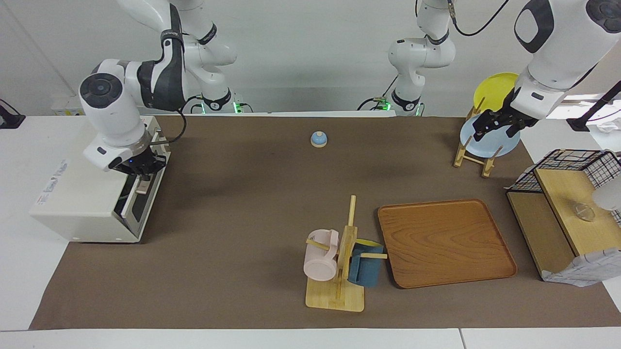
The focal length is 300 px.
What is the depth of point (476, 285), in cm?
85.6
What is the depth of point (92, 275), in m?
0.854
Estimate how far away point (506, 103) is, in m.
0.667
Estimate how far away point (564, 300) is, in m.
0.843
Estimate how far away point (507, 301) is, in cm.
83.2
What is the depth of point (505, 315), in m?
0.810
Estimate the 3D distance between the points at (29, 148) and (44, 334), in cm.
71.8
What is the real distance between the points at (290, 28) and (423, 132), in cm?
90.0
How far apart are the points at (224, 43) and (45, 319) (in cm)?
98.2
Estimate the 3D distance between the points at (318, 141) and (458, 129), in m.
0.573
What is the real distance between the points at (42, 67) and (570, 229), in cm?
247.5
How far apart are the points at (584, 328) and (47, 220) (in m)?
1.434
